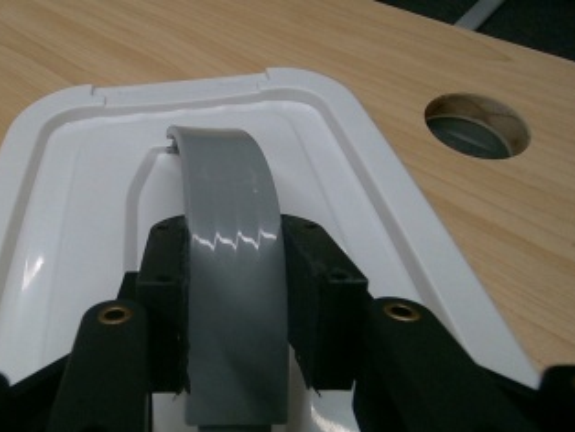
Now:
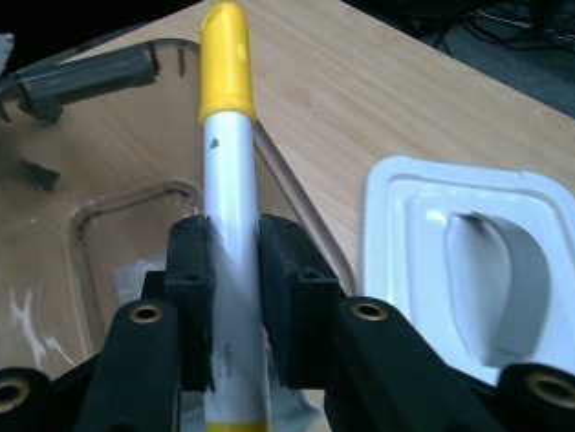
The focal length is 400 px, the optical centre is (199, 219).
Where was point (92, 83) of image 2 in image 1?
out of view
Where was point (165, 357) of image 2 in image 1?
on the gripper
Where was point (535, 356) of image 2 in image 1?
hidden
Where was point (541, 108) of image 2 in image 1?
out of view
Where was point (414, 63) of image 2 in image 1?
out of view
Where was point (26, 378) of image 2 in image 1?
on the gripper
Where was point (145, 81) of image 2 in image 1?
out of view
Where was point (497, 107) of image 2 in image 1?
out of view
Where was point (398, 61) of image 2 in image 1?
out of view
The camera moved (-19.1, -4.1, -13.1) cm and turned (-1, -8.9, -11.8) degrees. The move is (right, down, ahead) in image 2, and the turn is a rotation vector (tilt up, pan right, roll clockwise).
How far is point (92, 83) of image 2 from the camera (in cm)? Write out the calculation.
In image 1: out of view, so can't triangulate
Depth ≈ 28.4 cm
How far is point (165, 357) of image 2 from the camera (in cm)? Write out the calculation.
In image 1: it moves with the camera, so can't triangulate
Depth ≈ 5.9 cm
